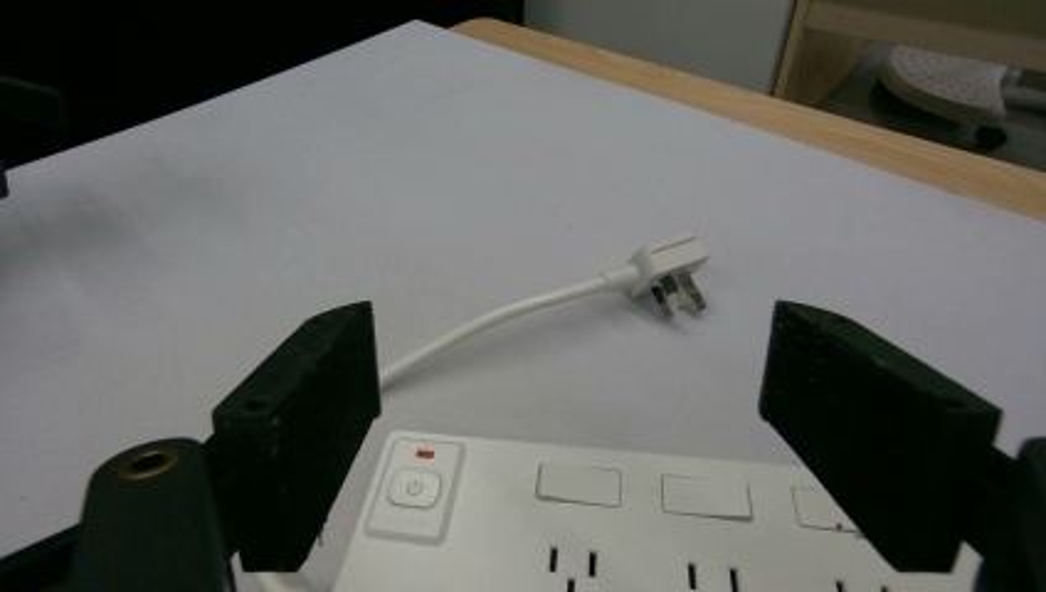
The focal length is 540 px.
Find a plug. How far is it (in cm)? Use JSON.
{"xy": [667, 260], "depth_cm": 25.9}
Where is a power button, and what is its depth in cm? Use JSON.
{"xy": [415, 484], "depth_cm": 19.2}
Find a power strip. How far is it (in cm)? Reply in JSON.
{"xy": [494, 514], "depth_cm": 18.5}
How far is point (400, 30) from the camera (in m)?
0.608
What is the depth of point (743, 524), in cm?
17.7
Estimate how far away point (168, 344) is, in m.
0.286
